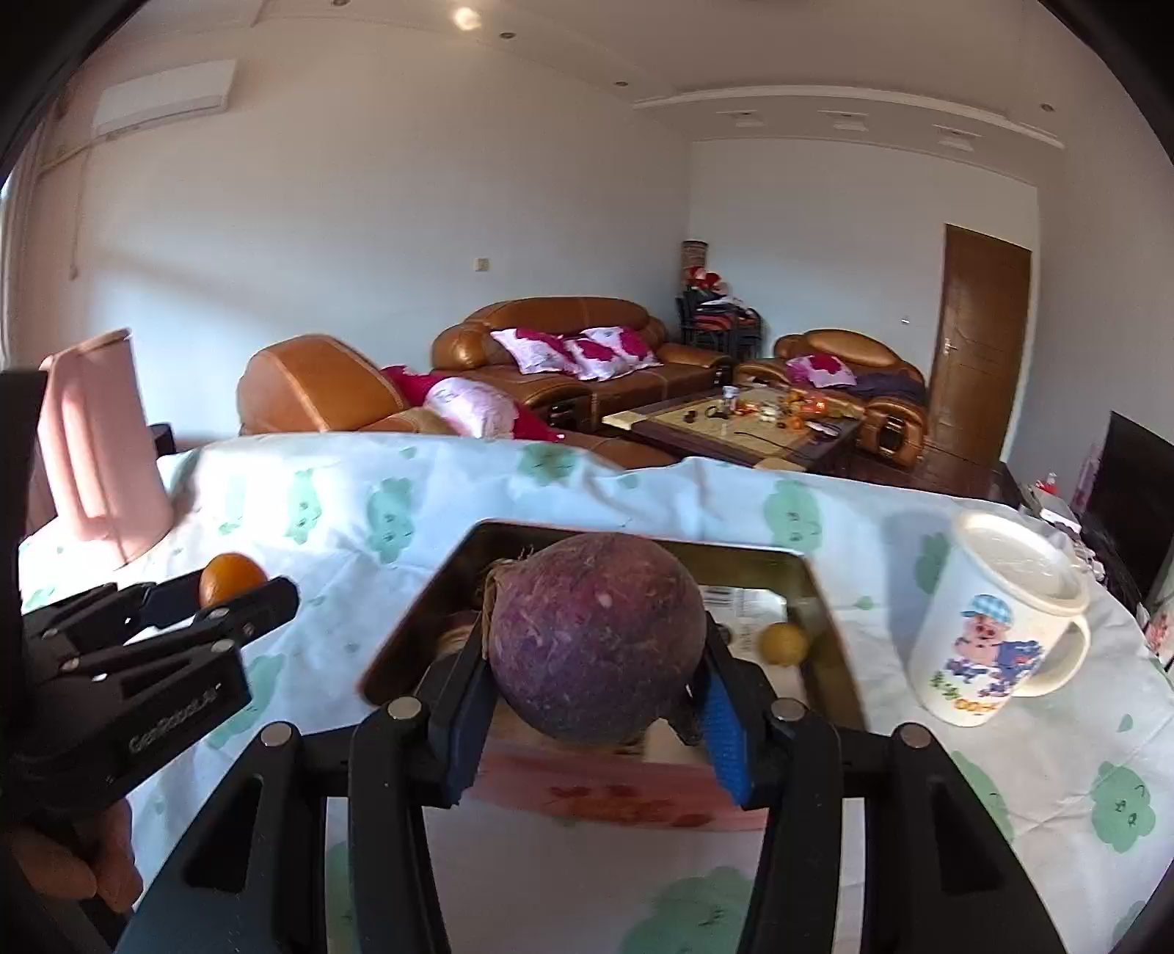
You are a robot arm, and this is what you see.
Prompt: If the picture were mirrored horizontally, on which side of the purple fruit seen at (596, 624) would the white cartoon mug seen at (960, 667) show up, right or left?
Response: Left.

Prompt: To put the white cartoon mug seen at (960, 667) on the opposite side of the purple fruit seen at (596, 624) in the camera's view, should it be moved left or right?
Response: Left.

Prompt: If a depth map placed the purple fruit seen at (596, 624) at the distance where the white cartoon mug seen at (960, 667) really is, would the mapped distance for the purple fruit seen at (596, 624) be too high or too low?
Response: Too high.

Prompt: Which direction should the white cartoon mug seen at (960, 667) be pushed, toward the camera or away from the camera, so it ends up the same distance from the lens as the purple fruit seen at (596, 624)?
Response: Toward the camera.

